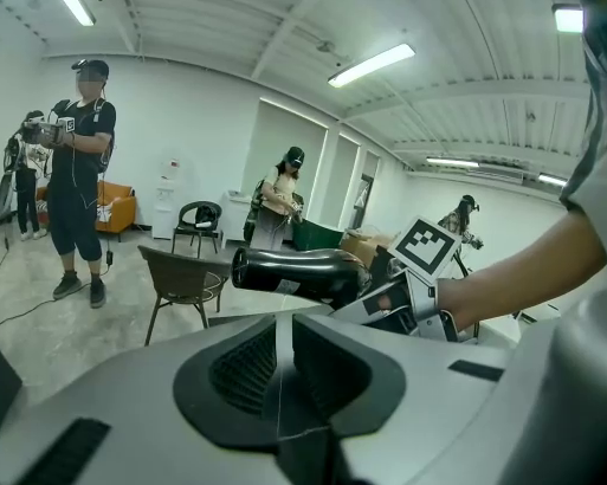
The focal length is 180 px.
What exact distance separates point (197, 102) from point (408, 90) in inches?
121.14

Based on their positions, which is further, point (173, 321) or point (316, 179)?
point (316, 179)

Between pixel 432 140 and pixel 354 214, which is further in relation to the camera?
pixel 354 214

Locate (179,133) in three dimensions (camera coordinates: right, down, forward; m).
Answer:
(-1.763, -1.587, 1.931)

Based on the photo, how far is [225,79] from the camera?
77.27 inches

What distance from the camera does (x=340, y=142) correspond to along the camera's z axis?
11.466 ft

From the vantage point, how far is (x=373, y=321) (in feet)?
0.642

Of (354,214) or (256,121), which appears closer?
(256,121)

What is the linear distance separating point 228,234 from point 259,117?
2.004 metres

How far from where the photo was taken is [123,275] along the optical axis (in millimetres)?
1139

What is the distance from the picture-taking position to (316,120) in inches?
117.91

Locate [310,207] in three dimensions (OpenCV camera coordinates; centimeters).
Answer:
(15.3, -71.5, 362.1)

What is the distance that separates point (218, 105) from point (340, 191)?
2.939 meters

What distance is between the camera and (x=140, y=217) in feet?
6.565

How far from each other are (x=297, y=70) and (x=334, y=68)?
555mm

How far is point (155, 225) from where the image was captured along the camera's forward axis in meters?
1.949

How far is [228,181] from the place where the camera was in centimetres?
255.2
